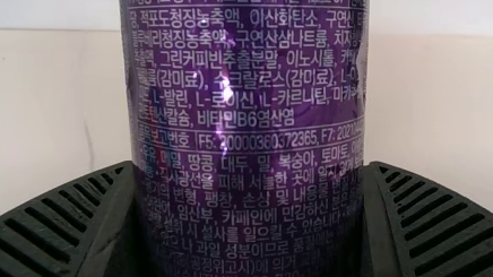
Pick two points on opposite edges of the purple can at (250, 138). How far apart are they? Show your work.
Actual span ≈ 5.3 cm
Endpoints: (131, 138), (363, 138)
Span in pixels = 363 - 131 = 232 px
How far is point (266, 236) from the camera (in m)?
0.09
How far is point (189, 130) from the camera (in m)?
0.09
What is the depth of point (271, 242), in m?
0.09
